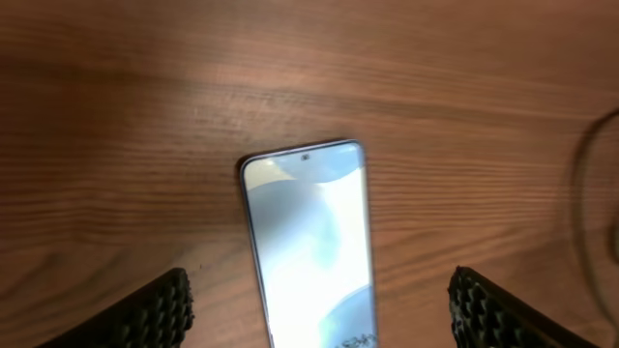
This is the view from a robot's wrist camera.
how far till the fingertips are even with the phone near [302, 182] 3.5 inches.
